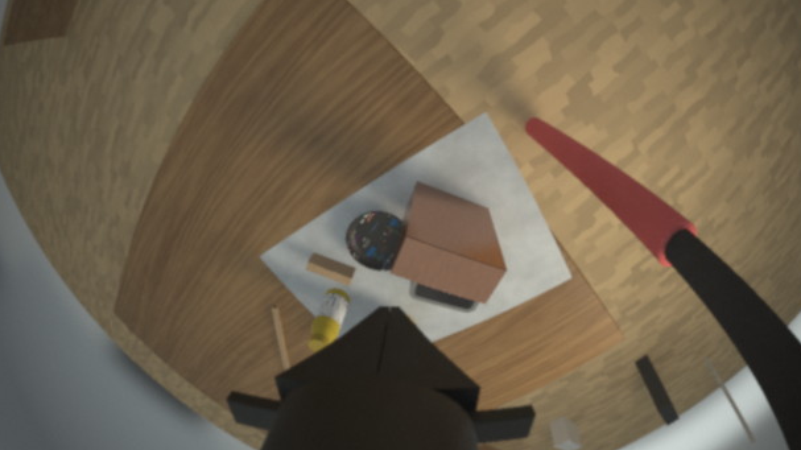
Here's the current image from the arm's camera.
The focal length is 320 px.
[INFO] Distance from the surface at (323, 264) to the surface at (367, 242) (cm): 7.7cm
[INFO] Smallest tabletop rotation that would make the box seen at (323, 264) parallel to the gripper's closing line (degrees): 19°
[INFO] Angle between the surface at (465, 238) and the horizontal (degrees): 90°
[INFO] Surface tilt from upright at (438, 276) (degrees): 90°
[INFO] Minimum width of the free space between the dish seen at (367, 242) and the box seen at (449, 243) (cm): 0.8cm
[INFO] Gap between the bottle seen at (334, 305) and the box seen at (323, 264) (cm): 3.8cm
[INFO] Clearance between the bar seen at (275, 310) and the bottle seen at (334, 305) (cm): 11.0cm
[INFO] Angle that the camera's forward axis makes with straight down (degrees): 29°
